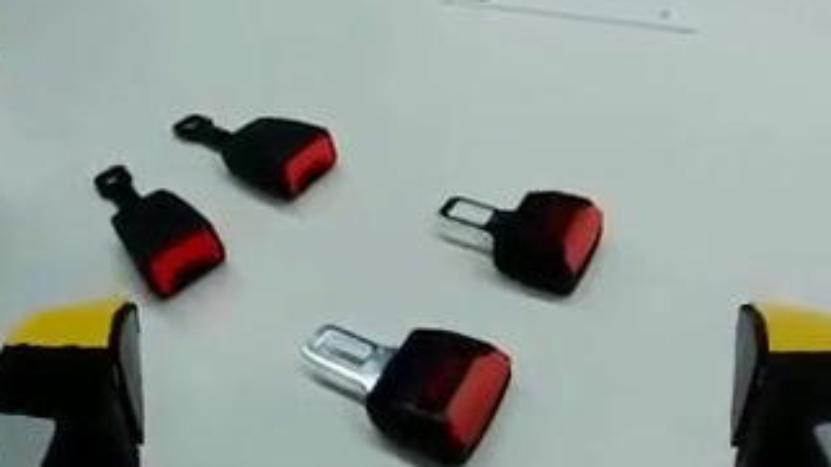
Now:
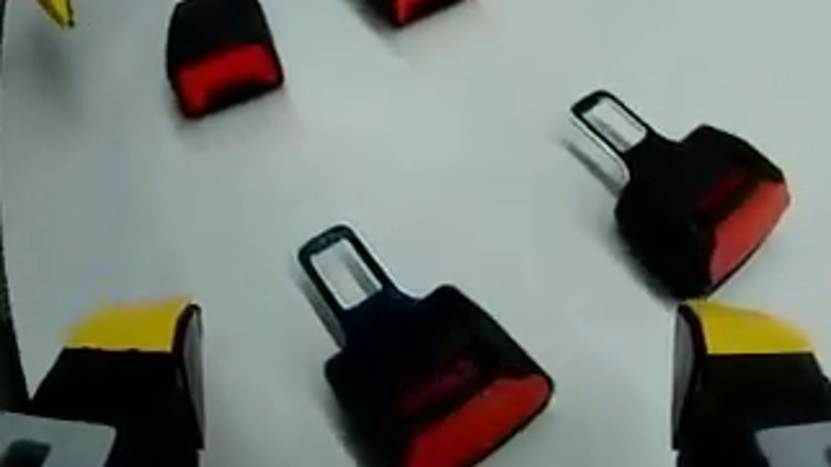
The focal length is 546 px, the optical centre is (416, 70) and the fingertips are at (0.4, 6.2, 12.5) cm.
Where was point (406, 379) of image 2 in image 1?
[424, 380]
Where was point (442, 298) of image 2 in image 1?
[416, 336]
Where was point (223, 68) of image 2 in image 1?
[183, 252]
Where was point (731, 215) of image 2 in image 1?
[569, 230]
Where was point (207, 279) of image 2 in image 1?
[239, 398]
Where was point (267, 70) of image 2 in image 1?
[214, 248]
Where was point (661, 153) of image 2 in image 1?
[509, 218]
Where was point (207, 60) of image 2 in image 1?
[169, 250]
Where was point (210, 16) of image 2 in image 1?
[152, 220]
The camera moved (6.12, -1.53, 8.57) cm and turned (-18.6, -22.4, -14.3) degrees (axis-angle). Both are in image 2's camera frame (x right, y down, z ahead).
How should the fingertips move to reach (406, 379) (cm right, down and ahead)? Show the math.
Same point in image 1: (424, 380)
Lens distortion: too large to triangulate
Depth by eye ≈ 12.3 cm
Right of the camera ≈ -0.3 cm
Down from the camera ≈ 7.9 cm
Offset = (right, down, depth) - fingertips = (-0.3, 7.9, 12.3) - (0.4, 6.2, 12.5) = (-0.7, 1.7, -0.2) cm
If I closed now, would that point be between the fingertips? maybe
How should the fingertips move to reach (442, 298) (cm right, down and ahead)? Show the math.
Same point in image 1: (416, 336)
Lens distortion: too large to triangulate
Depth by eye ≈ 14.4 cm
Right of the camera ≈ 0.7 cm
Down from the camera ≈ 6.4 cm
Offset = (right, down, depth) - fingertips = (0.7, 6.4, 14.4) - (0.4, 6.2, 12.5) = (0.3, 0.2, 1.9) cm
If I closed now, would that point be between the fingertips? no
